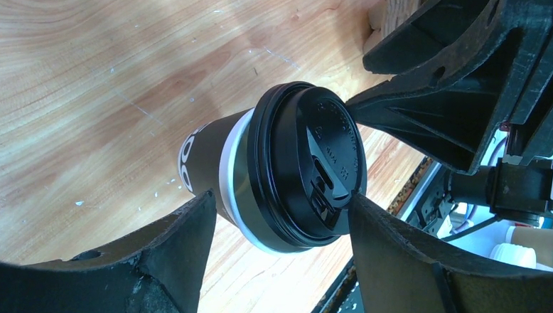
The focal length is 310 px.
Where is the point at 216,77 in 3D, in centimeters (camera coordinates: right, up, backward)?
(-4.8, 6.3, -25.0)

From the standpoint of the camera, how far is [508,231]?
68.2 cm

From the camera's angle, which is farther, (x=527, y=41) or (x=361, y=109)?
(x=361, y=109)

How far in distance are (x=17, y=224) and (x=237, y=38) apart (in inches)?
7.79

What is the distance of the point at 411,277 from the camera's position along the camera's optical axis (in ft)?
0.248

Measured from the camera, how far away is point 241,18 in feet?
0.855

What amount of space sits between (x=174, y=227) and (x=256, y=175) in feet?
0.159

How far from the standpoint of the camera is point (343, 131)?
0.536 ft

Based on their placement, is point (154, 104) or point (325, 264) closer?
point (154, 104)

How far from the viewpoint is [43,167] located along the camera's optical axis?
18.7 centimetres

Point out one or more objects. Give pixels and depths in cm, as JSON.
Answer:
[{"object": "cup", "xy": [298, 173], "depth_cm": 13.1}]

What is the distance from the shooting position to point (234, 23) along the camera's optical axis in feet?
0.844

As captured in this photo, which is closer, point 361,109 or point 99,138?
point 361,109

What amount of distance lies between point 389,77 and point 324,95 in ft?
0.873

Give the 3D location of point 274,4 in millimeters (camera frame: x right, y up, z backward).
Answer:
(-1, 137, -280)

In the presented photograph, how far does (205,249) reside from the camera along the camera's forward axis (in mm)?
125

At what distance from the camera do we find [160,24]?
0.223 m

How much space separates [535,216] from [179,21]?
1.531ft
